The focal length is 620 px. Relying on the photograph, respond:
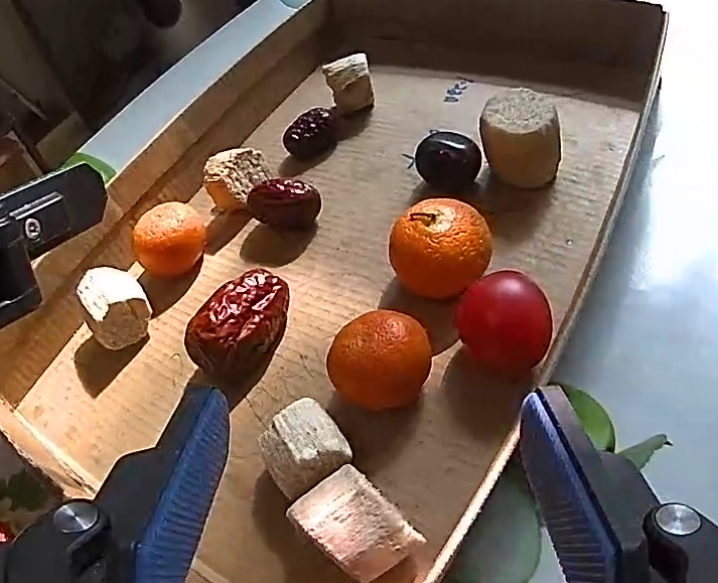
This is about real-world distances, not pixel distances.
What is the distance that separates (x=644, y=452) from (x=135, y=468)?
143mm

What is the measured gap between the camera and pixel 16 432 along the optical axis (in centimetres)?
19.1

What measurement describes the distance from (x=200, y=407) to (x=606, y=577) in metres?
0.074

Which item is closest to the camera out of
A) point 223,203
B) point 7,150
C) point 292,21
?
point 223,203

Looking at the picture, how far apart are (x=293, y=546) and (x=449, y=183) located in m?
0.149

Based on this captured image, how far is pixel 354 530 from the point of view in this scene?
0.149 m

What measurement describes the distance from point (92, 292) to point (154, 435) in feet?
0.212

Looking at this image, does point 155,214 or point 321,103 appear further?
point 321,103

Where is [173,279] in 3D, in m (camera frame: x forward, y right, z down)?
(0.264, -0.081, -0.004)

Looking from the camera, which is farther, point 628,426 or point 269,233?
point 269,233

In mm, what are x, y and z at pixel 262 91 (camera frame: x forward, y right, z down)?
(323, -53, -109)

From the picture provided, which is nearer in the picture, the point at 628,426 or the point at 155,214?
the point at 628,426

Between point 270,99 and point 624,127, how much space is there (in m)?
0.189

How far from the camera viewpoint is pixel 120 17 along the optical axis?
6.088 feet

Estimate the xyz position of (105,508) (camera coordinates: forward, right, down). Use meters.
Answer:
(0.083, -0.037, 0.033)

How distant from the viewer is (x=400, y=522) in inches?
5.93

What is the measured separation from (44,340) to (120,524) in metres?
0.203

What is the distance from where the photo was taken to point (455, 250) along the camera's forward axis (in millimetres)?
199

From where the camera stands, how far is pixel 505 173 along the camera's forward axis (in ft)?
0.781

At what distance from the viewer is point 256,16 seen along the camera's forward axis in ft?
1.211

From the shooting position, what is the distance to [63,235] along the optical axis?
5.82 inches

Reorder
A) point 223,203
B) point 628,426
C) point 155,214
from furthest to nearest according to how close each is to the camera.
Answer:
1. point 223,203
2. point 155,214
3. point 628,426

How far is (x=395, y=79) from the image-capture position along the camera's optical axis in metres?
0.315
